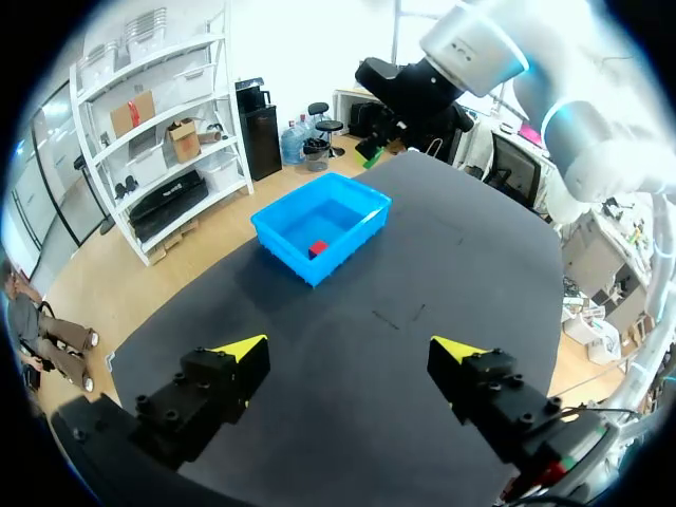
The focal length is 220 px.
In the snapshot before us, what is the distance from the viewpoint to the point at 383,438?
216 mm

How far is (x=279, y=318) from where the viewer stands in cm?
32.9

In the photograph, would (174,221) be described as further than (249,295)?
Yes

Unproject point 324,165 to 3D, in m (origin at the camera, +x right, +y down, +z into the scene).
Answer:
(-0.230, -0.913, 2.043)

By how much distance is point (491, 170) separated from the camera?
1.282 m

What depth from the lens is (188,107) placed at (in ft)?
2.962

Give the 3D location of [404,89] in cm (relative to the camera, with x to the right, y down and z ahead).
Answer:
(6.0, -18.3, 18.4)

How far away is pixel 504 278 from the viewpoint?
15.76 inches

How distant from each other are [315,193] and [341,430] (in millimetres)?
450

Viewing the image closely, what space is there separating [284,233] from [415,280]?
27.3cm

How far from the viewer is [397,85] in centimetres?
18.4

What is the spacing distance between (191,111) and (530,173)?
8.285 ft

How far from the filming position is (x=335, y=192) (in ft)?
1.684

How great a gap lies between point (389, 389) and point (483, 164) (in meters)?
3.085

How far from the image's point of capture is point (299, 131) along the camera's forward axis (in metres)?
1.924

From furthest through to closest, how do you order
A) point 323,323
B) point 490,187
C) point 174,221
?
point 174,221 > point 490,187 > point 323,323

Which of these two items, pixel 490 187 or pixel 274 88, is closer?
pixel 490 187

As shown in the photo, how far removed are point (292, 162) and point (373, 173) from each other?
1782 mm

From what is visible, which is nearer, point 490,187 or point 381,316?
point 381,316

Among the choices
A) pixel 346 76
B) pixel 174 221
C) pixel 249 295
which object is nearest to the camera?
pixel 249 295

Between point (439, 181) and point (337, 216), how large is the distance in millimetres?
387

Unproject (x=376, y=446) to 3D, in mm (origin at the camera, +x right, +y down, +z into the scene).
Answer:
(37, 242, 209)

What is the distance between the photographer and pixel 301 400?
249 millimetres
